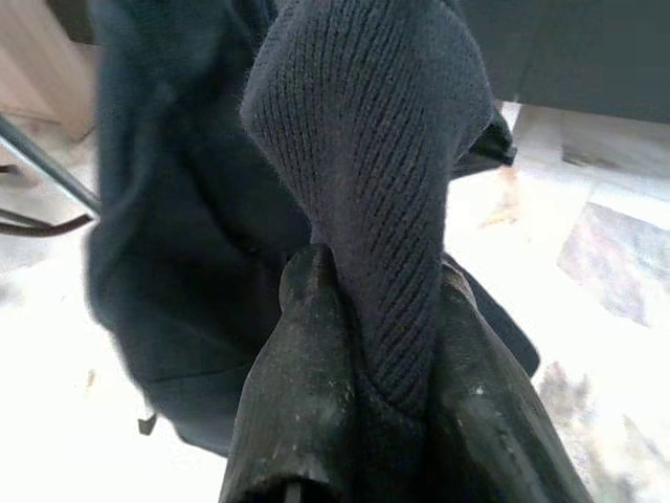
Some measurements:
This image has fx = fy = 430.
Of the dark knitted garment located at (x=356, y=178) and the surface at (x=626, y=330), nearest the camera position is the dark knitted garment located at (x=356, y=178).
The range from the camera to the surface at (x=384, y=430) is 56 millimetres.
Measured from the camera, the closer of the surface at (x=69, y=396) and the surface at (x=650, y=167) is the surface at (x=69, y=396).
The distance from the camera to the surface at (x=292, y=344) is 58 millimetres.
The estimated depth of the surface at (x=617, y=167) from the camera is 974 millimetres.
